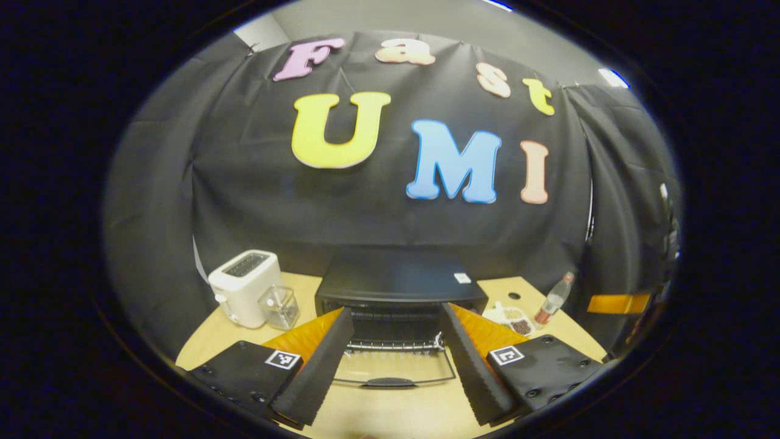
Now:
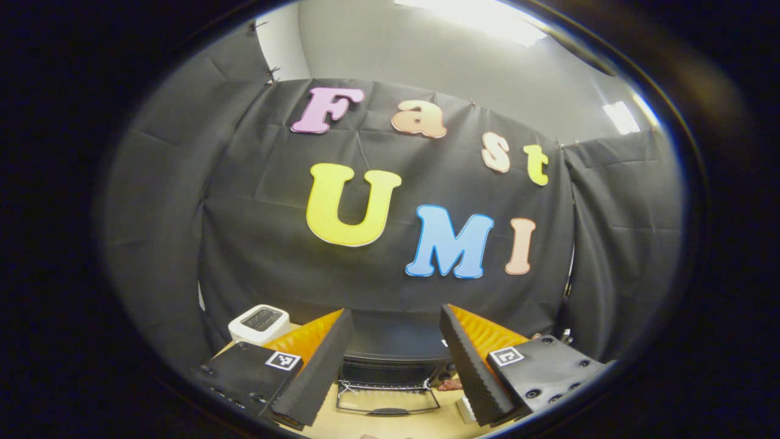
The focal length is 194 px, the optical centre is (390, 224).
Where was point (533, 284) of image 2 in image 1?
[553, 217]
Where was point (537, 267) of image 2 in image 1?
[556, 198]
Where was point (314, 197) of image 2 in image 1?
[299, 126]
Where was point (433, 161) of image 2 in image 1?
[425, 84]
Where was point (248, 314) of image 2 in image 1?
[232, 263]
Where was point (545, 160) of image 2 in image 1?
[547, 93]
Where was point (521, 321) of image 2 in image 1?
[543, 262]
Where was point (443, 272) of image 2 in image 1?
[451, 193]
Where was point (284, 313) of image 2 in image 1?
[272, 255]
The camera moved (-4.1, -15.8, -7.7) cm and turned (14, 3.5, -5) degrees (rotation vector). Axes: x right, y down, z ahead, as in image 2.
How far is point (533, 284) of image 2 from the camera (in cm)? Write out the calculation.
In image 1: (553, 217)
Lens distortion: too large to triangulate
Depth by eye ≈ 82.0 cm
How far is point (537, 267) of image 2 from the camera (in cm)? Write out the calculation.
In image 1: (556, 198)
Lens distortion: too large to triangulate
Depth by eye ≈ 83.0 cm
